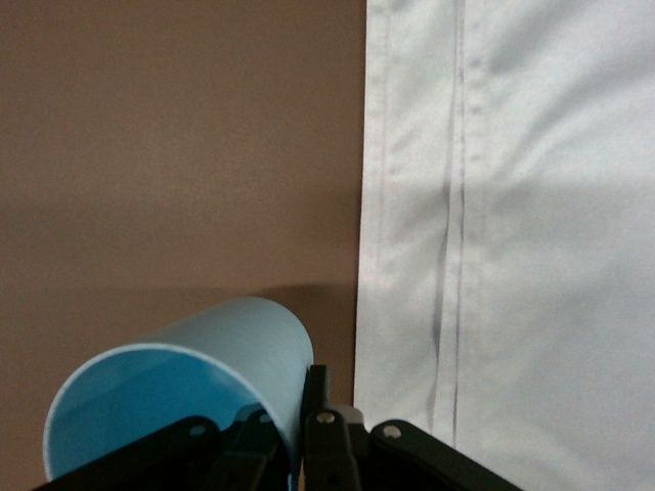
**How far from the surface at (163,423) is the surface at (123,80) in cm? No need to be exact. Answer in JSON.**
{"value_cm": 17}

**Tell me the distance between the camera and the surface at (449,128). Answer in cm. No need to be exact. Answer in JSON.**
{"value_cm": 20}

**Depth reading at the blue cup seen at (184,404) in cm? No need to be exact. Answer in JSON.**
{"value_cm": 17}

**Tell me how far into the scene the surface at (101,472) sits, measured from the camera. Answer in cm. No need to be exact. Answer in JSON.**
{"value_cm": 9}

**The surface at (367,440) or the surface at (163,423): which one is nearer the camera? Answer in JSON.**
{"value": "surface at (367,440)"}

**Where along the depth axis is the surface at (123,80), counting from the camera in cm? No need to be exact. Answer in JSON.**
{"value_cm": 20}

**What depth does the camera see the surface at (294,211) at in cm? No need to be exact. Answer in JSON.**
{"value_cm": 21}

